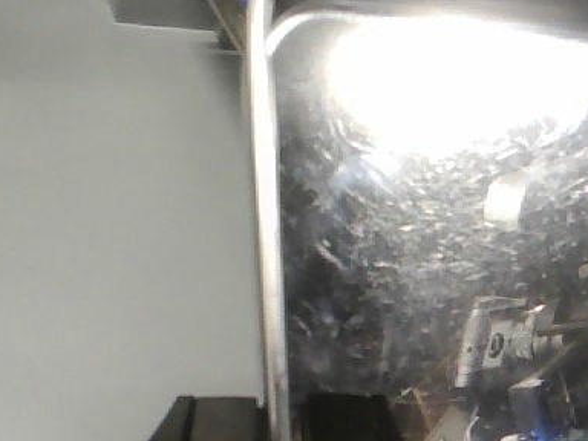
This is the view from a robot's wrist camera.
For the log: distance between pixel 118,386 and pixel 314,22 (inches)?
58.8
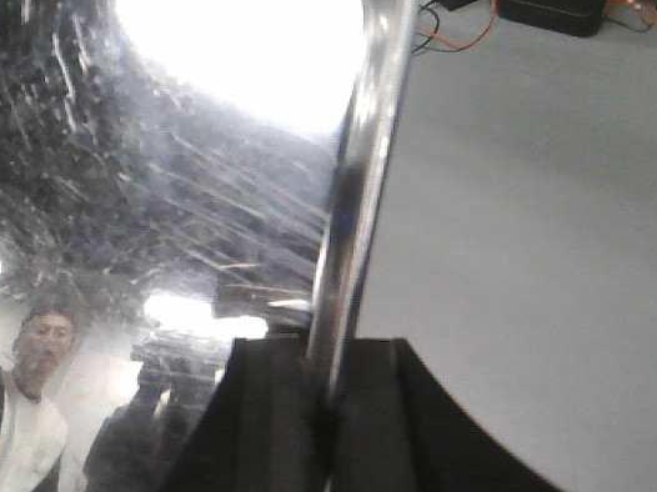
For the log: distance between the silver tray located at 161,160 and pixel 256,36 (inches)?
1.5
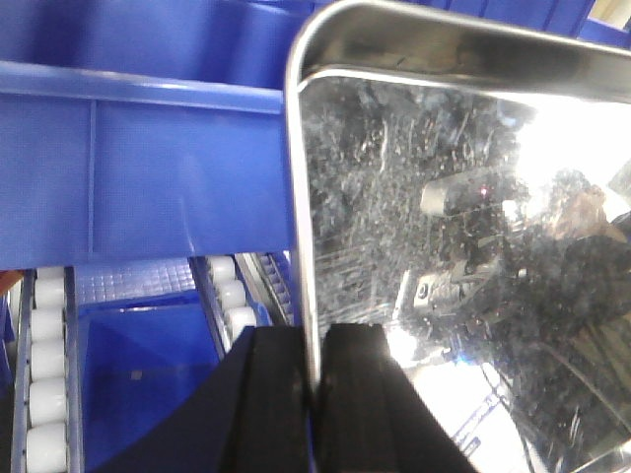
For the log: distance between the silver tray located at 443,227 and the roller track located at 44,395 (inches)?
12.2
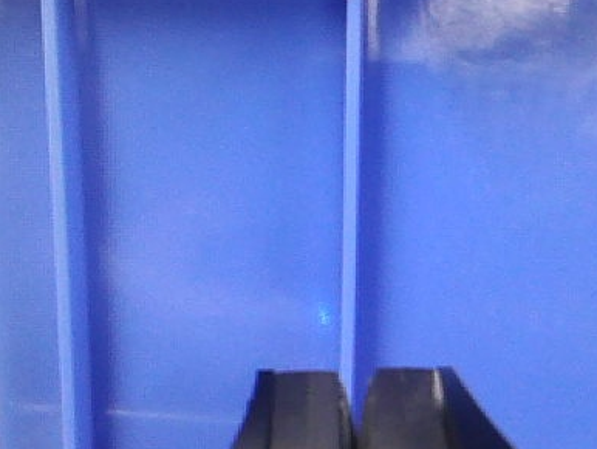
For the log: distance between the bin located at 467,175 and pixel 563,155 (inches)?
0.9
